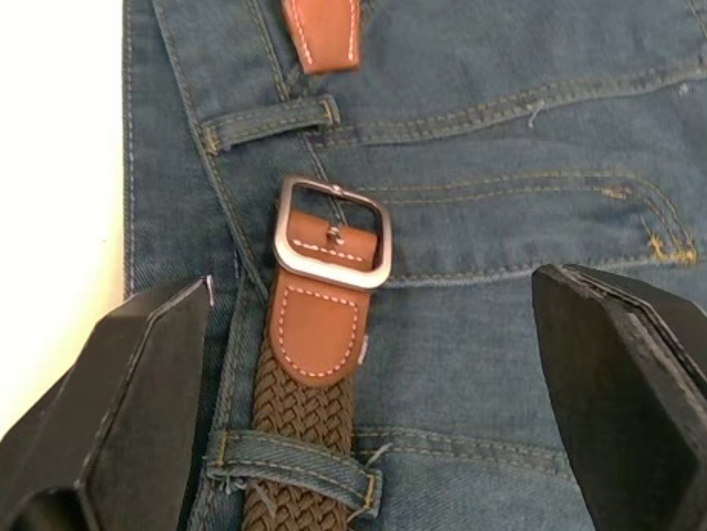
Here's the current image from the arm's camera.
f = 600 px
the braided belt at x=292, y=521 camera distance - 146 millimetres.
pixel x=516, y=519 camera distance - 171 millimetres.
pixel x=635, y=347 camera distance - 69 millimetres.
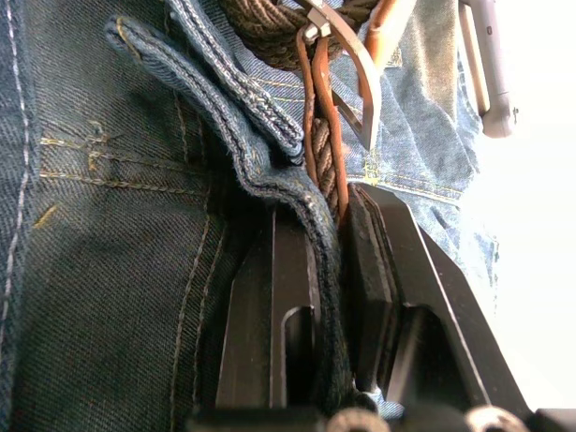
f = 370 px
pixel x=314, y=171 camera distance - 78 millimetres.
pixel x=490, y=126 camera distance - 388 millimetres.
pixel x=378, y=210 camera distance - 74 millimetres.
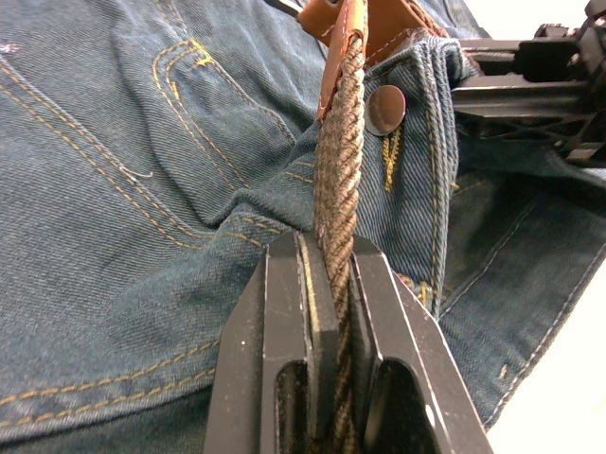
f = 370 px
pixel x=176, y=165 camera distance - 149 millimetres.
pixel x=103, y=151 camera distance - 144 millimetres.
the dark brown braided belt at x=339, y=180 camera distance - 75 millimetres.
